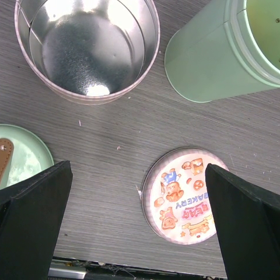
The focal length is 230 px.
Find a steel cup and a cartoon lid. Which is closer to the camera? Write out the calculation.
Steel cup: at (87, 46), depth ≈ 27.3 cm
Cartoon lid: at (185, 195), depth ≈ 30.5 cm
Compare the depths: 27.3 < 30.5
Answer: steel cup
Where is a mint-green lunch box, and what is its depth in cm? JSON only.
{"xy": [205, 64], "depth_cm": 21.3}
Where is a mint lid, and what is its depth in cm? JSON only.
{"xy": [30, 157], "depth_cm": 24.7}
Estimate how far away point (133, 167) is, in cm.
29.9
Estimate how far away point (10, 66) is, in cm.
25.5
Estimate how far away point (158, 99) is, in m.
0.302
